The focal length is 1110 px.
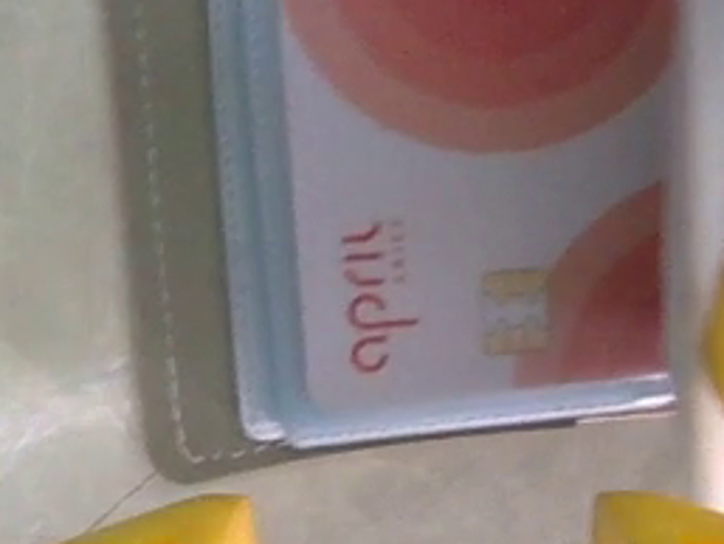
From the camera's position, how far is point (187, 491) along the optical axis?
0.502 ft

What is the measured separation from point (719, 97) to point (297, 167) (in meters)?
0.068

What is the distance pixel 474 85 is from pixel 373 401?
0.046 meters

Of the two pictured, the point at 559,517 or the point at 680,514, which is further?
the point at 559,517

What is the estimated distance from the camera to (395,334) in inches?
6.08

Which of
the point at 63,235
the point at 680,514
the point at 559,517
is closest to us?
the point at 680,514

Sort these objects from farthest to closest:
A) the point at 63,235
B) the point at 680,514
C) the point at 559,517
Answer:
1. the point at 559,517
2. the point at 63,235
3. the point at 680,514

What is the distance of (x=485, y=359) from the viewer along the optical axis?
0.515 feet

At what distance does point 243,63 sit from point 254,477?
0.057 metres

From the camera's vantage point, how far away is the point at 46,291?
0.138 m

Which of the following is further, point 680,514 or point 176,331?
point 176,331

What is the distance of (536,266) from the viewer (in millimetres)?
157

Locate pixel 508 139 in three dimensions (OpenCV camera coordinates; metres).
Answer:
(0.020, -0.018, 0.152)

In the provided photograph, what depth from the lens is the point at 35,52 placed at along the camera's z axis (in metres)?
0.130

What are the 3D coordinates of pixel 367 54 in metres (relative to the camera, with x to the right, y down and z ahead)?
(0.001, -0.029, 0.146)

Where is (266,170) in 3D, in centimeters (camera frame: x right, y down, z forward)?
(-1.2, -1.4, 14.6)

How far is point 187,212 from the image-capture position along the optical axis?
14.3cm

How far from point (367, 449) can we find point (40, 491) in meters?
0.045

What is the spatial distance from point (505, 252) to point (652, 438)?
5.2 cm

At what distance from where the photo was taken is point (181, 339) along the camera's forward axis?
0.147 m

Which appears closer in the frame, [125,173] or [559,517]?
[125,173]

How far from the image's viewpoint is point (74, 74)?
5.22 inches

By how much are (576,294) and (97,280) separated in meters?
0.066
